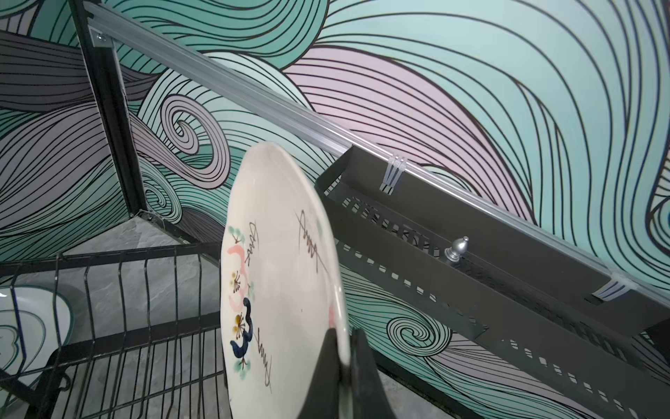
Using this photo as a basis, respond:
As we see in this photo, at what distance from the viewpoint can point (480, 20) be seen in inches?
9.20

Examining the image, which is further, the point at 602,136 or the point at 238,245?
the point at 602,136

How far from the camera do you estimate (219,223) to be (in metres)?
0.549

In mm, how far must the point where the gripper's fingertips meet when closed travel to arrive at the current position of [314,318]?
34

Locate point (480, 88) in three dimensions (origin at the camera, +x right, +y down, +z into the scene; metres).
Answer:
(0.149, -0.122, 0.259)

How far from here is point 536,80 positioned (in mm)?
239

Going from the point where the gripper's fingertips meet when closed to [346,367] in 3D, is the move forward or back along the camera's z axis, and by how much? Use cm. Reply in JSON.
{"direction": "back", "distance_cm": 1.9}

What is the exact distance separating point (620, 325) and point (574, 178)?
0.178 m

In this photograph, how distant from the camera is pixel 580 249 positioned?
0.938ft

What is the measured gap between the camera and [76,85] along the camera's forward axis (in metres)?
0.418

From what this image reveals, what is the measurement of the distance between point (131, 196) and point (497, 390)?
35.99 inches

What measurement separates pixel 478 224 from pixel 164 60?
0.494 meters

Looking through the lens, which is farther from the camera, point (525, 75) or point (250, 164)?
point (525, 75)

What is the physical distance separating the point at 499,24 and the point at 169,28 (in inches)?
17.65

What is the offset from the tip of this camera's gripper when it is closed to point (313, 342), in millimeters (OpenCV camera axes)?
(-15, 17, 30)

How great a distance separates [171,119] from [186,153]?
6.2 centimetres

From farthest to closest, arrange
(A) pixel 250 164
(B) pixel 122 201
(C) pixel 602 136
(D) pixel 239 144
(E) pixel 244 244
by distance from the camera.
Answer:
1. (B) pixel 122 201
2. (D) pixel 239 144
3. (C) pixel 602 136
4. (E) pixel 244 244
5. (A) pixel 250 164

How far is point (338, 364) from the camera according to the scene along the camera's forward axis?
0.074 m

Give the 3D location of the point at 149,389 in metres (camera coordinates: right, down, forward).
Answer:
(-0.298, 0.262, 0.359)

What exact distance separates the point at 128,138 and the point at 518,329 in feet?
2.360

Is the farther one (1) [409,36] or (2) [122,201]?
(2) [122,201]

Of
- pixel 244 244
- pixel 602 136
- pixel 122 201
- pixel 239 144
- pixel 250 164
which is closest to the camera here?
pixel 250 164

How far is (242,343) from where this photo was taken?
19.0cm

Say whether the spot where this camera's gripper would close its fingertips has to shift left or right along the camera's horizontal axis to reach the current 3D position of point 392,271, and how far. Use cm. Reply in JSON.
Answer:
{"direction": "right", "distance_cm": 4.5}

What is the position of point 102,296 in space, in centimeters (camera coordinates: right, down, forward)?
(-44.4, 15.4, 43.1)

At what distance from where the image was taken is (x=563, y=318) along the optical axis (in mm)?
281

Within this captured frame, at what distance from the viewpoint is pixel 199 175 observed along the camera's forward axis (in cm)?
49.7
